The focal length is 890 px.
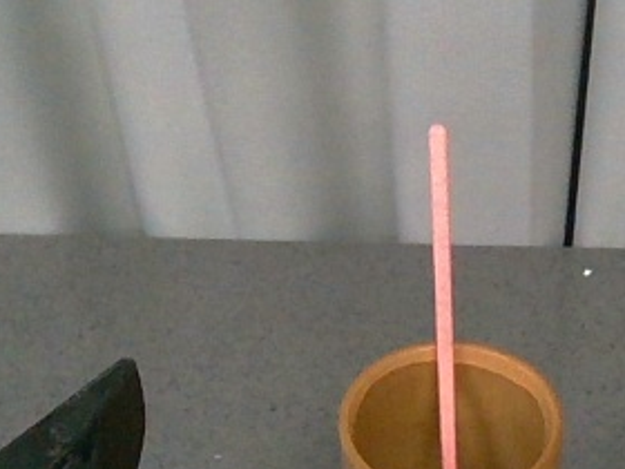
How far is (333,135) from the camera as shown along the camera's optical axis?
637mm

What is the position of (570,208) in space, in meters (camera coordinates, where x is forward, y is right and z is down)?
(0.638, 0.190, -0.019)

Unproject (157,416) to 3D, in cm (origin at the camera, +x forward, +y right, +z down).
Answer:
(52.4, -8.6, 10.2)

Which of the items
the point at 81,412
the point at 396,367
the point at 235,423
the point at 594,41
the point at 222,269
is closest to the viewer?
the point at 81,412

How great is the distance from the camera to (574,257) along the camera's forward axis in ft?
1.999

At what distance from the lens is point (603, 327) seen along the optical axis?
54.9 centimetres

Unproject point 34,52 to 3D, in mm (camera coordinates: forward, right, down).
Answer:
(640, -192, -128)

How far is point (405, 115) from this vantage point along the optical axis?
0.594m

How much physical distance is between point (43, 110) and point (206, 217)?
13.9 cm

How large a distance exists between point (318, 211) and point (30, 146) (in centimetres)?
21.5

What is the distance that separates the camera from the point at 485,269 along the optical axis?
60.9cm

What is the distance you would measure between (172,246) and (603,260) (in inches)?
12.20

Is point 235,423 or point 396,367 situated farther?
point 235,423

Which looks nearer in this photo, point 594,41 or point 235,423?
point 235,423

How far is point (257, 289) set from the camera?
2.013ft

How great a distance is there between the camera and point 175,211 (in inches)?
26.71

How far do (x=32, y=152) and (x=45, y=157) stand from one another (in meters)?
0.010

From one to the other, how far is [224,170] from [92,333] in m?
0.141

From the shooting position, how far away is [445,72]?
0.566 m

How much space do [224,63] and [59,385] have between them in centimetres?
22.3

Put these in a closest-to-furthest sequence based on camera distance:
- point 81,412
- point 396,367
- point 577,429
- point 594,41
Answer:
point 81,412 → point 396,367 → point 577,429 → point 594,41

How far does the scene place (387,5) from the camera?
1.816 ft

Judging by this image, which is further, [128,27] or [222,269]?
[222,269]
